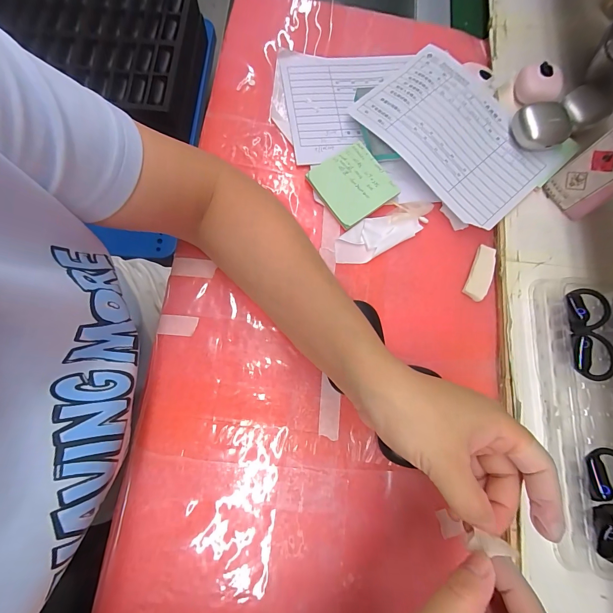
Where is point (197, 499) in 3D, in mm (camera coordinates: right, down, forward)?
(-96, 171, 282)

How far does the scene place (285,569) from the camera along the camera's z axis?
0.28 m

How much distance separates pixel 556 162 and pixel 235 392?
435 mm

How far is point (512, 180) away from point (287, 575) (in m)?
0.45

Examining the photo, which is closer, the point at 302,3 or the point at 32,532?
the point at 32,532

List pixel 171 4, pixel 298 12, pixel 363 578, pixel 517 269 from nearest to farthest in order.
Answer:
pixel 363 578, pixel 517 269, pixel 298 12, pixel 171 4

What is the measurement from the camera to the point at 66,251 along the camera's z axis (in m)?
0.22

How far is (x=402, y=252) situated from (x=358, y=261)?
0.05 meters

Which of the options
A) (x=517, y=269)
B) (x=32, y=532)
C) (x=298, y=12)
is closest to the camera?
(x=32, y=532)

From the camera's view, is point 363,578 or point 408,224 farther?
point 408,224

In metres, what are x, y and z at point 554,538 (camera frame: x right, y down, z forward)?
(0.142, 0.132, 0.183)

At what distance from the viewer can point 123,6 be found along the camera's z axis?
90.7 cm

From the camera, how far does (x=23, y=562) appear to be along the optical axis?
0.534 feet

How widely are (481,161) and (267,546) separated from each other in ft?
1.46

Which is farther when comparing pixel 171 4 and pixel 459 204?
pixel 171 4

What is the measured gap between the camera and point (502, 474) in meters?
0.21

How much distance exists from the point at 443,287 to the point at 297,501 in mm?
257

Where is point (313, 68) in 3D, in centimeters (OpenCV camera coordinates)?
(0.9, -29.3, 39.4)

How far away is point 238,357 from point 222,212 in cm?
13.6

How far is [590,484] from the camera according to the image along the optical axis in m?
0.27

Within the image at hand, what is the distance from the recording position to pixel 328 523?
0.946ft

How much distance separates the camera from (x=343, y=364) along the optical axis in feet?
0.72

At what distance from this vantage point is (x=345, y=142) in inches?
14.68
